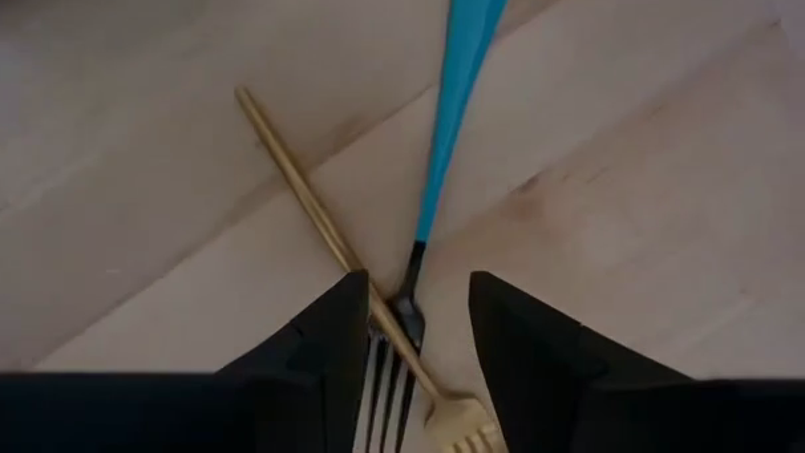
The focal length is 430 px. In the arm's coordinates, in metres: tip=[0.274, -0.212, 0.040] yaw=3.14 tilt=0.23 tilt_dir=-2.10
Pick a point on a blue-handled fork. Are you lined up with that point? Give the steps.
Blue-handled fork: pixel (452, 108)
Going straight down, the gripper lands at: (398, 249)
Offset right in the picture ≈ 0.019 m
Offset up in the picture ≈ 0.050 m
Picture right, in the arm's axes = (cos(yaw), sin(yaw)) = (cos(3.14), sin(3.14)) = (-1.000, 0.002)
Picture up, in the arm's axes = (-sin(yaw), cos(yaw)) = (-0.002, -1.000)
Move = offset right · picture right + offset up · picture up = 0.019 · (-1.000, 0.002) + 0.050 · (-0.002, -1.000) = (-0.019, -0.050) m
Target = tip + move = (0.274, -0.212) + (-0.019, -0.050) = (0.255, -0.262) m
Length of the move = √((-0.019)² + (-0.050)²) = 0.053 m
Lined up (within 0.02 m)? 0.053 ≥ 0.02, so no
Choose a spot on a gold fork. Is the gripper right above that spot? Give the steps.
Gold fork: pixel (306, 186)
Going straight down, the gripper lands at: (398, 249)
Offset right in the picture ≈ -0.032 m
Offset up in the picture ≈ 0.024 m
Picture right, in the arm's axes = (cos(yaw), sin(yaw)) = (cos(3.14), sin(3.14)) = (-1.000, 0.002)
Picture up, in the arm's axes = (-sin(yaw), cos(yaw)) = (-0.002, -1.000)
Move = offset right · picture right + offset up · picture up = -0.032 · (-1.000, 0.002) + 0.024 · (-0.002, -1.000) = (0.032, -0.024) m
Target = tip + move = (0.274, -0.212) + (0.032, -0.024) = (0.306, -0.236) m
Length of the move = √(0.032² + (-0.024)²) = 0.040 m
Lined up (within 0.02 m)? 0.040 ≥ 0.02, so no
